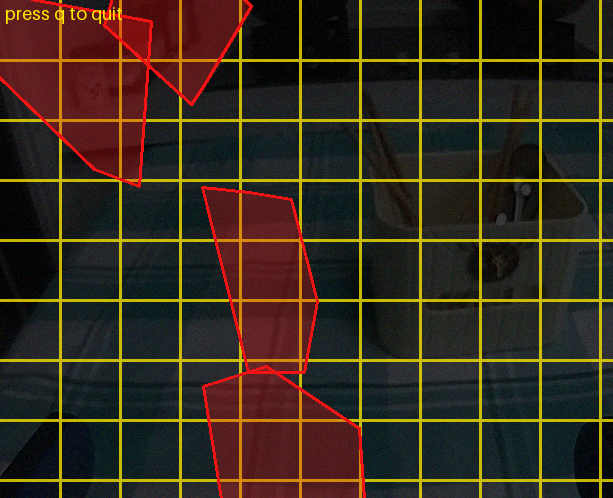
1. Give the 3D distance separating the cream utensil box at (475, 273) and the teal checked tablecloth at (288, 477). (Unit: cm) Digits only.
20
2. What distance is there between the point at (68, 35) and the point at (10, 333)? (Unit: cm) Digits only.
58
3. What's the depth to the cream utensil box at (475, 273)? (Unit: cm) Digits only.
41
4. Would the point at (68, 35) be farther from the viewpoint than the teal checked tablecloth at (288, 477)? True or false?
true
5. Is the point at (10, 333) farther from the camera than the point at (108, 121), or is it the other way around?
point at (10, 333)
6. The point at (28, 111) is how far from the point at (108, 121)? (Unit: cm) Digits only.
13
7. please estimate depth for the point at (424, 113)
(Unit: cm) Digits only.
83
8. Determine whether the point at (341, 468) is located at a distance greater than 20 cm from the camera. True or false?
true
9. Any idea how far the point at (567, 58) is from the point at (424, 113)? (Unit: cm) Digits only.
39
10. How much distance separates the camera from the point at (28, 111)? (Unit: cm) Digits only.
81
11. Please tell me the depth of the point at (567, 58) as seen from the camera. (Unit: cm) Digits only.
98
